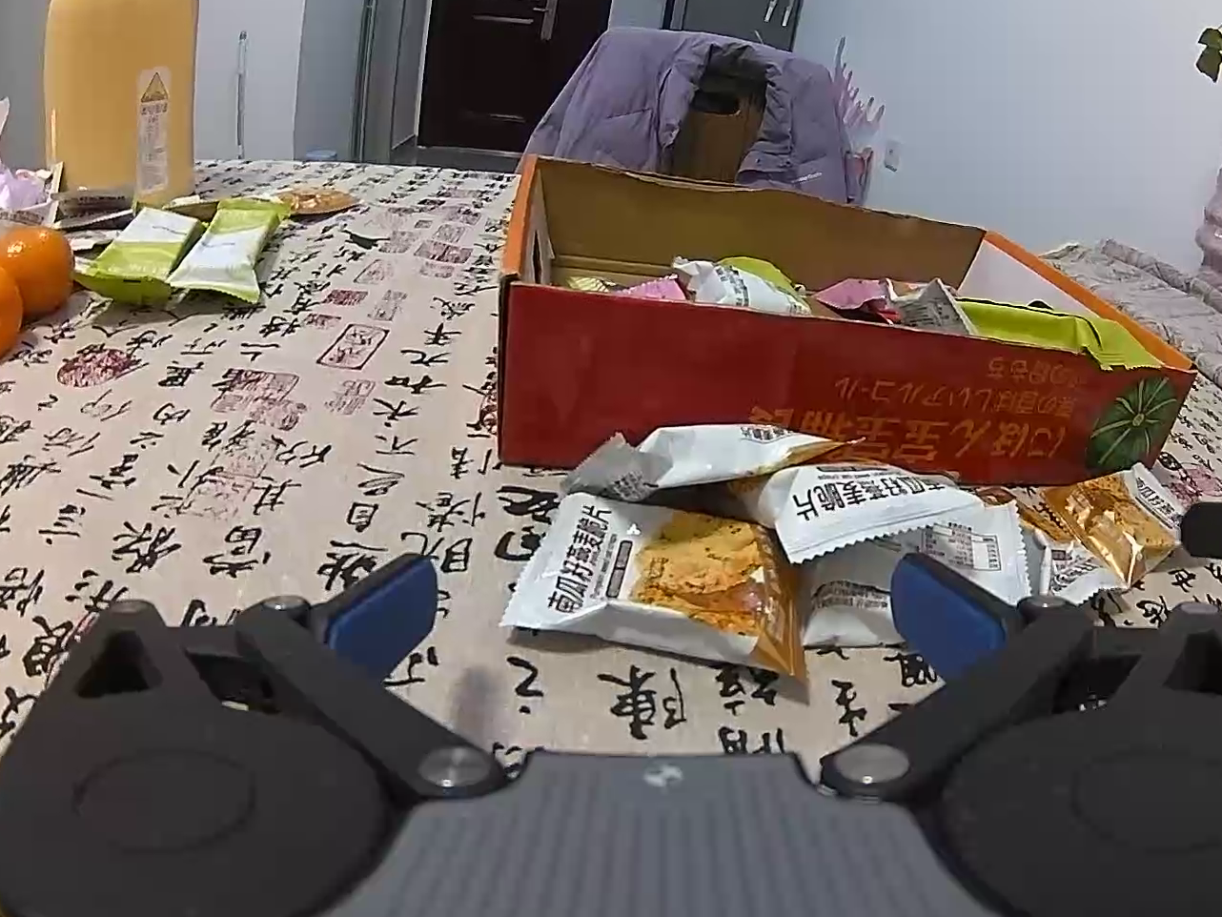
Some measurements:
(1) Suppose the tall yellow flask gets nudged to the right in the picture; would it end up more centred?
Solution: Yes
(2) Rotate this image 180 degrees: would the small snack sachet at [626, 573] then appear higher than the tall yellow flask?
Solution: Yes
(3) Which side, right or left, should the arm veer to deliberately nudge the tall yellow flask?
Solution: Left
(4) Suppose both were swapped for identical balls at the same spots. Which ball would appear larger, the tall yellow flask or the small snack sachet at [626, 573]?
Solution: The small snack sachet
